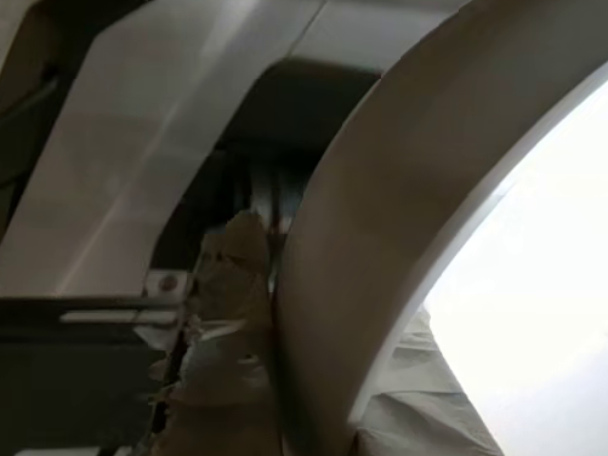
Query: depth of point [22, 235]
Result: ~0.461m
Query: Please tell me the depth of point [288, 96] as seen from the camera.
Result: ~0.451m
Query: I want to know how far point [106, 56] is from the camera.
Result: ~0.420m
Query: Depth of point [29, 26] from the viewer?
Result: ~0.523m
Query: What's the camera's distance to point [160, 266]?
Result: ~0.520m
